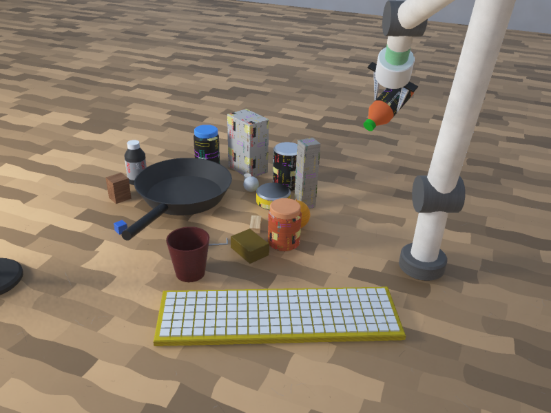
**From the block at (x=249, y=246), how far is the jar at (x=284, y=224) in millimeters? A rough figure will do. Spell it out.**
Eighty-six millimetres

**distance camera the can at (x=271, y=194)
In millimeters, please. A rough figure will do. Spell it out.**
One thousand two hundred fifty-five millimetres

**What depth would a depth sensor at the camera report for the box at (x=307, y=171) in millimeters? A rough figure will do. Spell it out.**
One thousand two hundred nine millimetres

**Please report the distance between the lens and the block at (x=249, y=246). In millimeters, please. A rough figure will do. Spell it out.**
One thousand seventy-eight millimetres

